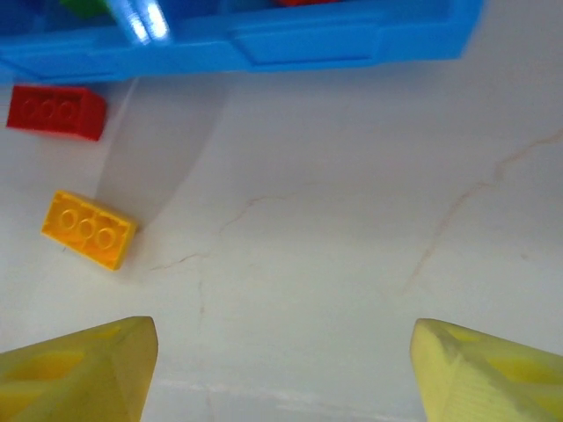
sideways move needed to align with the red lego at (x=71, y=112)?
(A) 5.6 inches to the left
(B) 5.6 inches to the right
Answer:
A
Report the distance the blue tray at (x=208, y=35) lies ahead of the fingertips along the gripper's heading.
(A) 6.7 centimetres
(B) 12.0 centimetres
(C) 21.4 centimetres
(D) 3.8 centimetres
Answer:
B
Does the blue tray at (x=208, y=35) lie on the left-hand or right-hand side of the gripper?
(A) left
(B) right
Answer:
A
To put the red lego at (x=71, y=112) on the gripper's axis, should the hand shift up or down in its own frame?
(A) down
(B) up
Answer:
B
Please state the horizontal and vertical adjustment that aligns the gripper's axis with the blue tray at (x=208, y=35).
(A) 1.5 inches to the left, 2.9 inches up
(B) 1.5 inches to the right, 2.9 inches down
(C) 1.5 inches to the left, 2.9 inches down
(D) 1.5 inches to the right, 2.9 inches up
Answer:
A
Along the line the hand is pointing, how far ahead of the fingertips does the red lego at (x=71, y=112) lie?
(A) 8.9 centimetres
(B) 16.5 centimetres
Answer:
B
